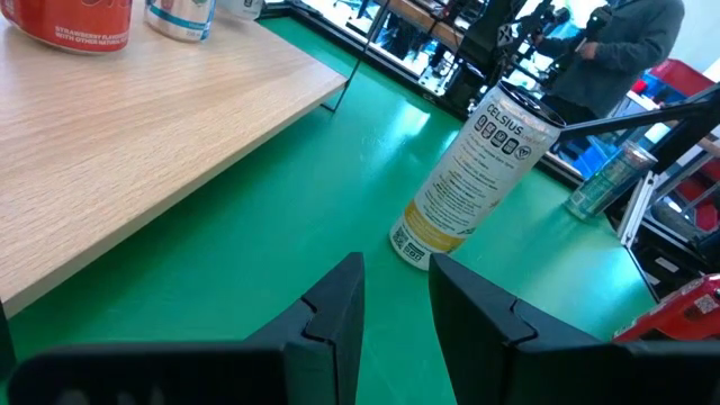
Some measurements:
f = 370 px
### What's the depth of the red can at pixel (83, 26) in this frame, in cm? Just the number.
22.6

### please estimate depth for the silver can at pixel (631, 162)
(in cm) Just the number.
58.7

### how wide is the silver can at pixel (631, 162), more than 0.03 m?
Yes.

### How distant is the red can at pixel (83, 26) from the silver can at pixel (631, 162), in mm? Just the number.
712

